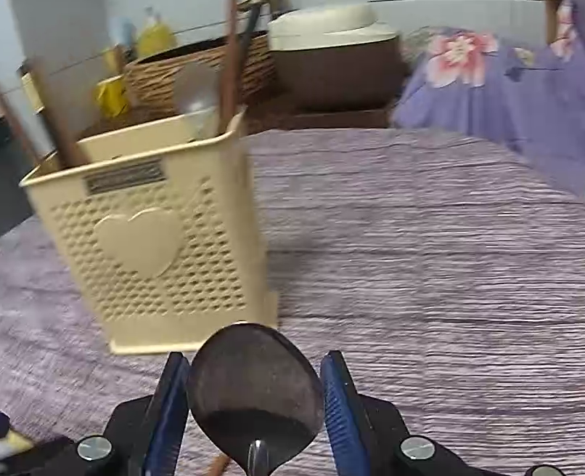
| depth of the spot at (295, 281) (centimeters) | 36.7 |
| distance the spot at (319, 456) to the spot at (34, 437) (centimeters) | 19.9 |
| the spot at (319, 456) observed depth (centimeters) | 22.6 |
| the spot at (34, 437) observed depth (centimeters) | 25.3 |
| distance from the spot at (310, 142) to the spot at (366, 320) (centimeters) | 38.5 |
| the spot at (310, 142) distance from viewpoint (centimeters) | 64.0 |
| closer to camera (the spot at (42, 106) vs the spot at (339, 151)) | spot at (42, 106) |
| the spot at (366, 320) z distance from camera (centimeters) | 31.0 |
